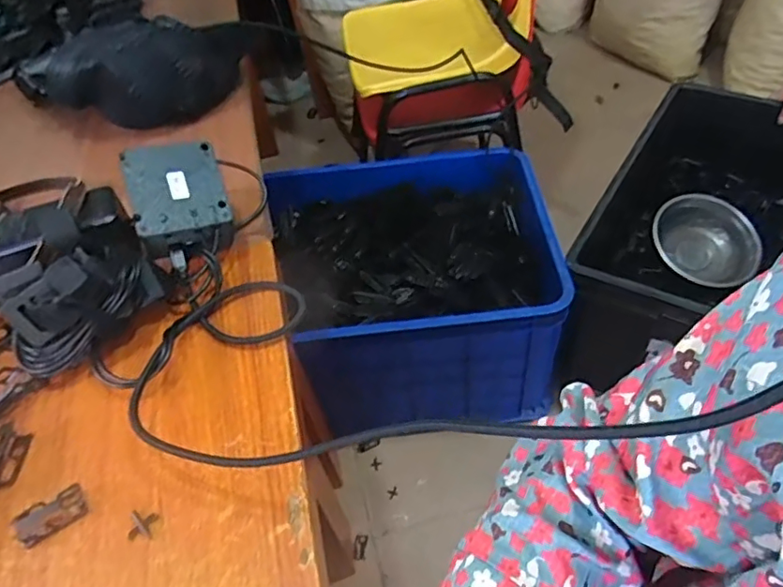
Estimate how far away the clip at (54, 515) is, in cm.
34.2
